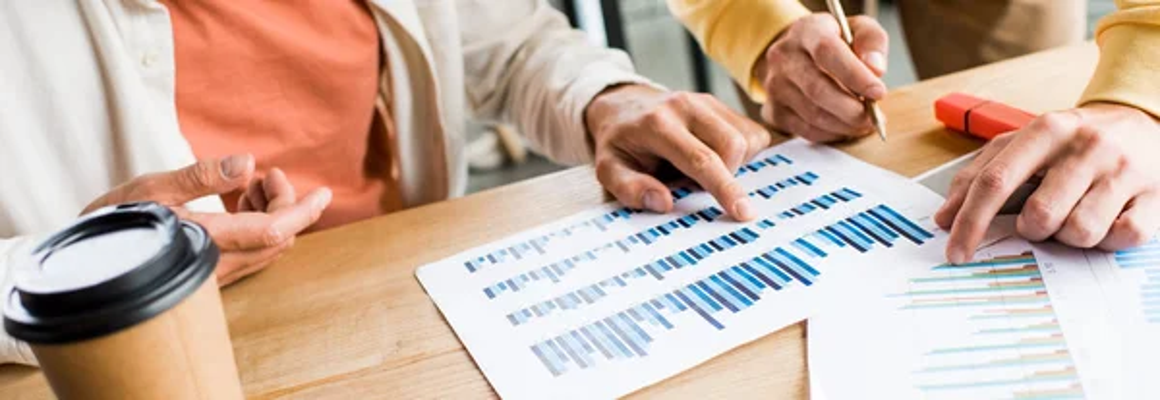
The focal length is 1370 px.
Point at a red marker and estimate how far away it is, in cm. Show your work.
Position in the image: (979, 114)
Opposite edges: (934, 109), (1029, 122)
Apparent size = √((1029 − 934)² + (122 − 109)²) = 96 px
Physical size ≈ 7.5 cm
Depth = focal length × physical size / apparent size = 1370 × 7.5 / 96 = 107.0 cm
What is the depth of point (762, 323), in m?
0.854
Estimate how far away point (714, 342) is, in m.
0.841
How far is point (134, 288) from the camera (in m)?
0.688
